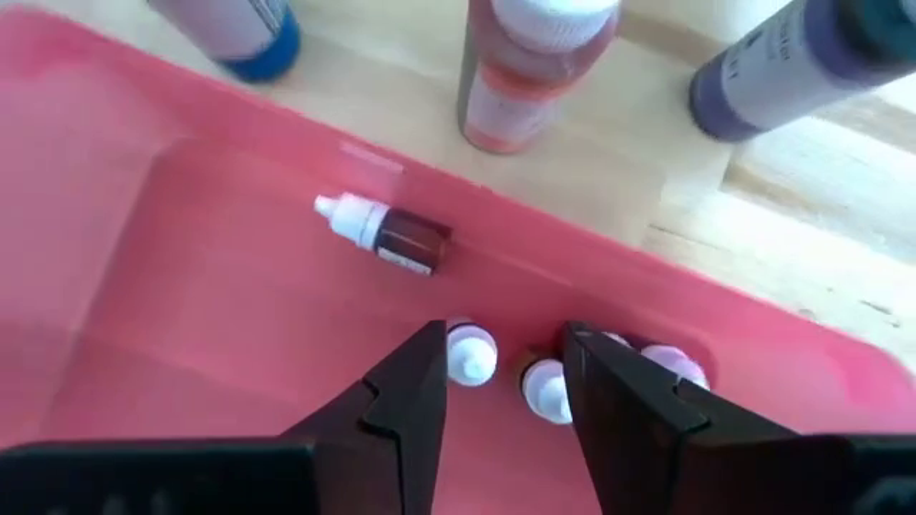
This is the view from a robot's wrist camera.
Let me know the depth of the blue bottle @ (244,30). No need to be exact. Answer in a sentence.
I'd estimate 6 in.
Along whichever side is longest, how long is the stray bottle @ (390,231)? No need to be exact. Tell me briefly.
Roughly 2 in at its longest.
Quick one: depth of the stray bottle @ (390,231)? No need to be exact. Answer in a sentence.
It's about 6 in away.
